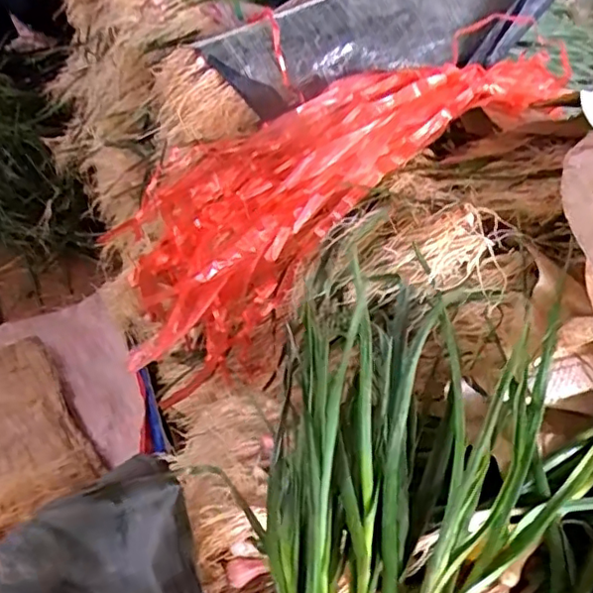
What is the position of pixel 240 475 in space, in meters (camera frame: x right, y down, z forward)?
(-0.042, 0.135, 0.445)

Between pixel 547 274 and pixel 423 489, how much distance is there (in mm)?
219

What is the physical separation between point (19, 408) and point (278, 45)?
0.635 metres

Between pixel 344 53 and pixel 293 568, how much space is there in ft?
1.916

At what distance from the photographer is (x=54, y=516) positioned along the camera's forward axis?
0.364 m

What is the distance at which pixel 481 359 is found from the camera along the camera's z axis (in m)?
0.491

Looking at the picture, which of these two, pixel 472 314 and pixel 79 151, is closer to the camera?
pixel 472 314

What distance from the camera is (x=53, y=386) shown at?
0.914m

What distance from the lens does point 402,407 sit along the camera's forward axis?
36.8cm

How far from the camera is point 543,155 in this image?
1.986ft

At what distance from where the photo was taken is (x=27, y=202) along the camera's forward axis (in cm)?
119.6

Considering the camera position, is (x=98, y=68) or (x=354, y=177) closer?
(x=354, y=177)

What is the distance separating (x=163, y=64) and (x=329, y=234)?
22.17 inches

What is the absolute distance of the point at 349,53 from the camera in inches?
27.30

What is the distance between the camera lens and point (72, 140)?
1.230 metres

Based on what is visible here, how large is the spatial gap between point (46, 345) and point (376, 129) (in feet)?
2.284

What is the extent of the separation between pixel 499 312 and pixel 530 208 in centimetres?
14.0

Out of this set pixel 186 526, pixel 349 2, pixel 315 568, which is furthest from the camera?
pixel 349 2

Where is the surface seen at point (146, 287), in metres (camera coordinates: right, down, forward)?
(-0.197, -0.012, 0.775)

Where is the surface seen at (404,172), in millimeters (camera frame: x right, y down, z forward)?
(104, -120, 571)

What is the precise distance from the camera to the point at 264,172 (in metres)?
0.636

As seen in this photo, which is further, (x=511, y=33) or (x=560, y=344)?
(x=511, y=33)

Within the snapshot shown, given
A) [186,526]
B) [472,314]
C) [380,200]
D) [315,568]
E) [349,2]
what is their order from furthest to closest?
1. [349,2]
2. [380,200]
3. [472,314]
4. [186,526]
5. [315,568]
